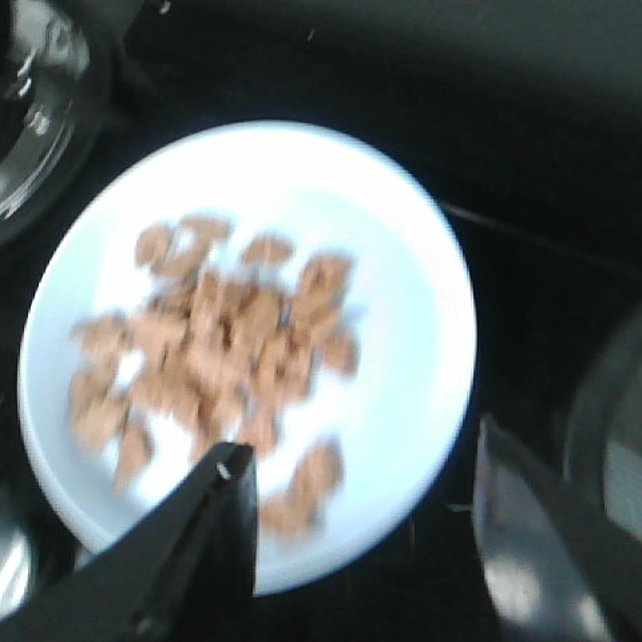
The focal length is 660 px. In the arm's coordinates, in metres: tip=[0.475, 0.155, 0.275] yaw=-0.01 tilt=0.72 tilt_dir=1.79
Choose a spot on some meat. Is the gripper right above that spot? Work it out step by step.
Meat: at (214, 353)
Spot straight below the gripper: (440, 512)
Offset right in the image ≈ -0.088 m
Offset up in the image ≈ 0.065 m
Image right, in the arm's axes = (cos(yaw), sin(yaw)) = (cos(-0.01), sin(-0.01)) = (1.000, -0.010)
Image up, in the arm's axes = (-sin(yaw), cos(yaw)) = (0.010, 1.000)
Move = offset right × image right + offset up × image up = -0.088 × (1.000, -0.010) + 0.065 × (0.010, 1.000) = (-0.087, 0.066) m
New position = tip + move = (0.475, 0.155) + (-0.087, 0.066) = (0.388, 0.221) m
Distance to move = √((-0.087)² + 0.066²) = 0.109 m
Lined up (within 0.02 m)? 0.109 ≥ 0.02, so no
